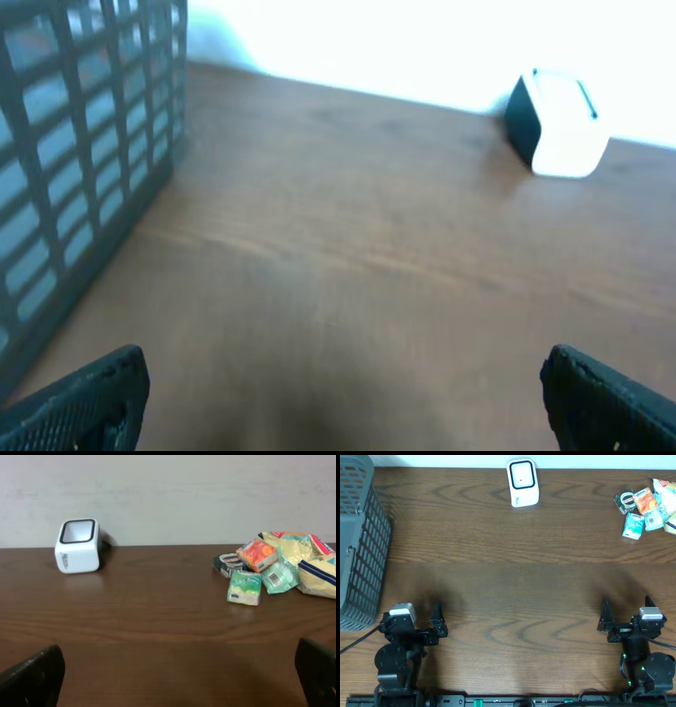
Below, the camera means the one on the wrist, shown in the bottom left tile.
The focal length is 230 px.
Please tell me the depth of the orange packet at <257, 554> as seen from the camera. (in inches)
16.5 inches.
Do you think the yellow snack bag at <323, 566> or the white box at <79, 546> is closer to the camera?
I'd say the yellow snack bag.
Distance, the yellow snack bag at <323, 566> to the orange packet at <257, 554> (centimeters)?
I'd say 10.9 centimeters.
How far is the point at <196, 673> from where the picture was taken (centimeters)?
27.4 centimeters or so.
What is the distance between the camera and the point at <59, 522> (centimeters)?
Roughly 60.4 centimeters.
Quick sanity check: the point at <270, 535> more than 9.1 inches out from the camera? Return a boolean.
True
